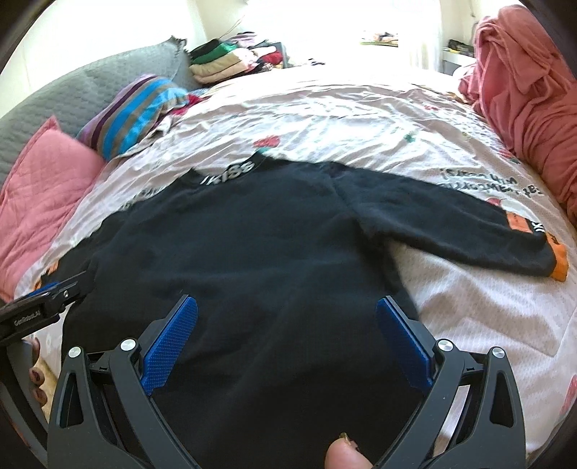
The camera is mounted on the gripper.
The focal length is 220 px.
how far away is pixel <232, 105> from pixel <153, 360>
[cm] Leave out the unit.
75.0

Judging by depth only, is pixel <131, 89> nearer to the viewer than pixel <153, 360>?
No.

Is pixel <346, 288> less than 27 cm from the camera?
Yes.

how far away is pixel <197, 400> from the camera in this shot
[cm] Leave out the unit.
13.0

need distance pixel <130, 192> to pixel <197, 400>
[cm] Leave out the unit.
47.7

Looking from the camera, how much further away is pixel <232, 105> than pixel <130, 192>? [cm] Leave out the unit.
20.6

